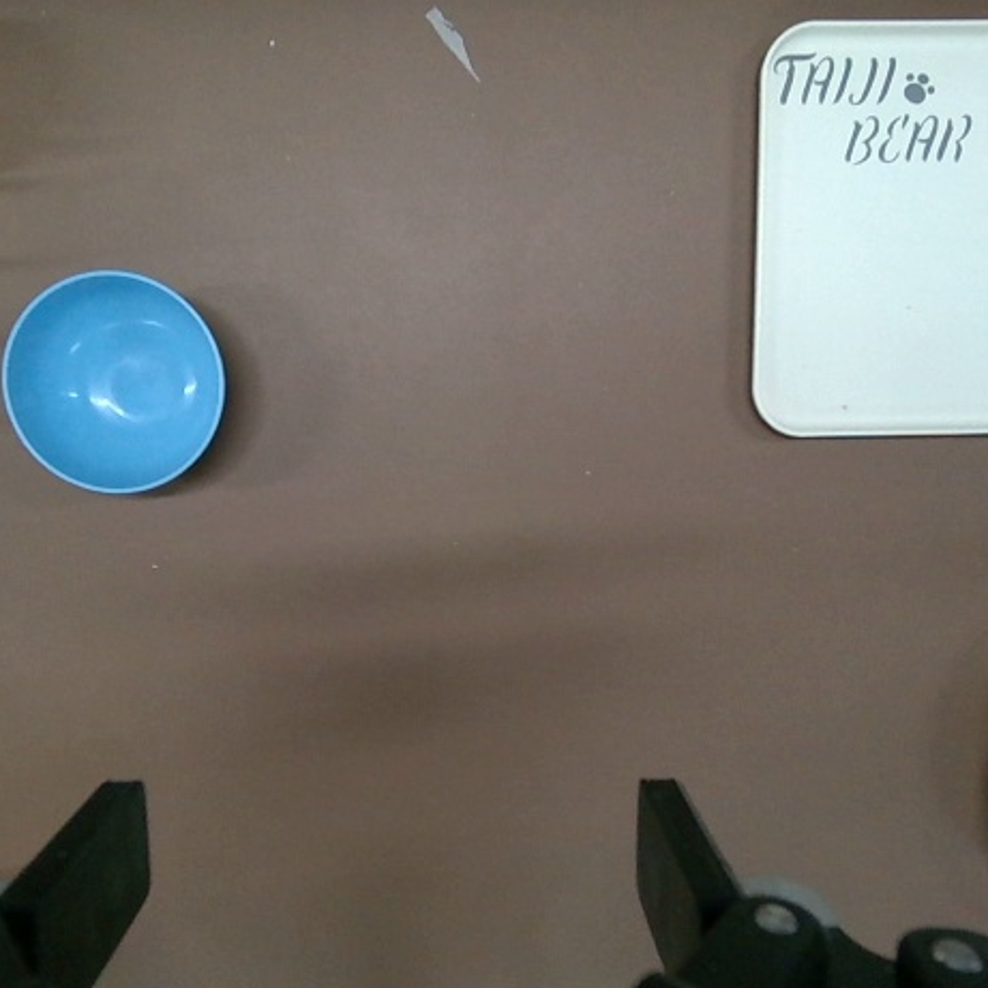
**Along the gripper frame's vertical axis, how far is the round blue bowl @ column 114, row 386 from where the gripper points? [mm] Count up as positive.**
92

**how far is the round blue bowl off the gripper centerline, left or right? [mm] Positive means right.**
-207

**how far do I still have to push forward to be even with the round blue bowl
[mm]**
383

